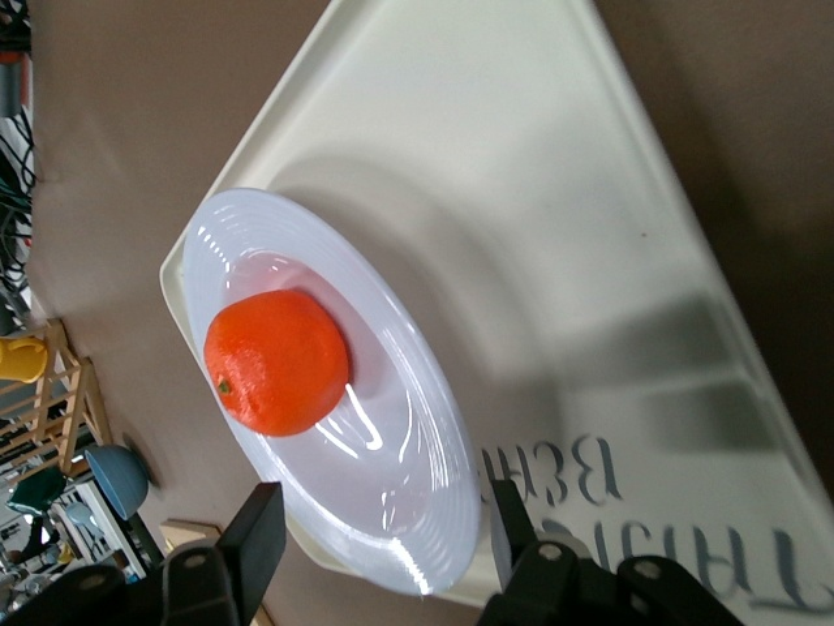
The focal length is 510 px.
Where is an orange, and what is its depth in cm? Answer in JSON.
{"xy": [276, 351], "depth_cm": 23.2}
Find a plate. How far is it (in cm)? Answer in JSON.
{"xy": [381, 479], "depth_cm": 29.9}
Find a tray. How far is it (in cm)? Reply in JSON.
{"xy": [476, 146], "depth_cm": 16.9}
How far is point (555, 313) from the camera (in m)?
0.175
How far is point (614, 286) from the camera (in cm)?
15.6
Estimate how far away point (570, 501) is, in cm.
20.6
